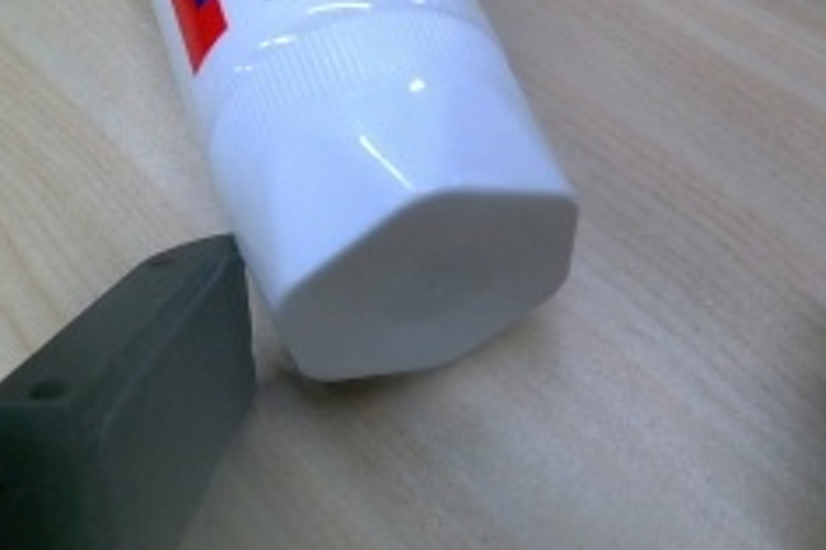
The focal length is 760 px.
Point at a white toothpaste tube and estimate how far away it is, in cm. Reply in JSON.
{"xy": [400, 204], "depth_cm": 7.7}
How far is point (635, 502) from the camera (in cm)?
9.7
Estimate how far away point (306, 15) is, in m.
0.084
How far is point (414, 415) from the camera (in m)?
0.103
